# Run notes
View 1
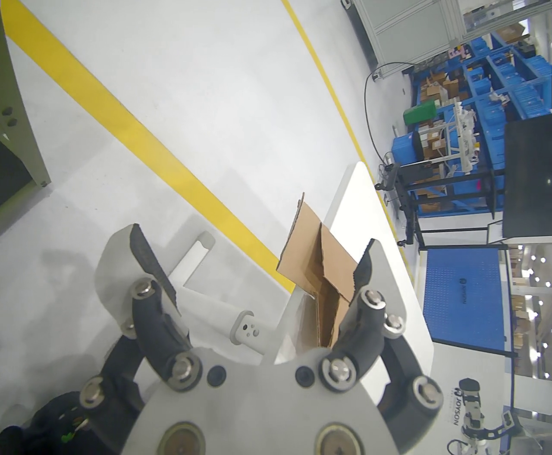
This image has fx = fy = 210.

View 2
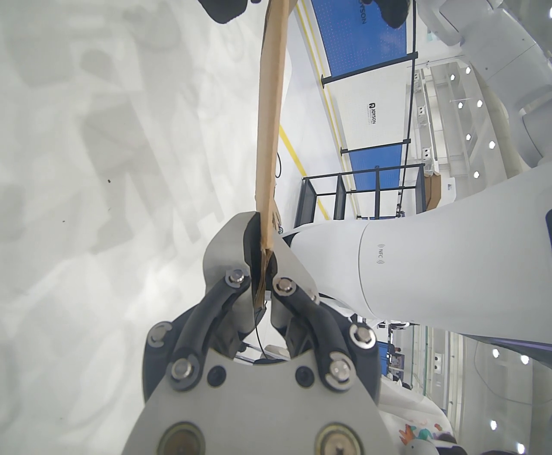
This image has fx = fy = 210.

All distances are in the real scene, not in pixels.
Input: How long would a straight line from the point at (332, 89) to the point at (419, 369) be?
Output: about 5.339 metres
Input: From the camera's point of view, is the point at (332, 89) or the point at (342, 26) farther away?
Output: the point at (332, 89)
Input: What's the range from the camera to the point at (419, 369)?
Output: about 3.860 metres
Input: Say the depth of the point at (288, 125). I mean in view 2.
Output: about 1.935 metres
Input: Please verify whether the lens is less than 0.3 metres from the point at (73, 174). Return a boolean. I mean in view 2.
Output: true
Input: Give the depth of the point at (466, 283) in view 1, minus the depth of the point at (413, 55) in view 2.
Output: 0.583 metres
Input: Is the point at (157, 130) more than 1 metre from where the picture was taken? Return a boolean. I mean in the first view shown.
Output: false
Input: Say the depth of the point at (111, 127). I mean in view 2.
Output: about 0.166 metres
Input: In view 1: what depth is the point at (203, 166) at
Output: about 0.829 metres
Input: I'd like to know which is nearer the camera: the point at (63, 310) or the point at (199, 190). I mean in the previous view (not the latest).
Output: the point at (63, 310)
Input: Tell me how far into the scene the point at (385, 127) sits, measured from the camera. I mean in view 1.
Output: about 2.613 metres
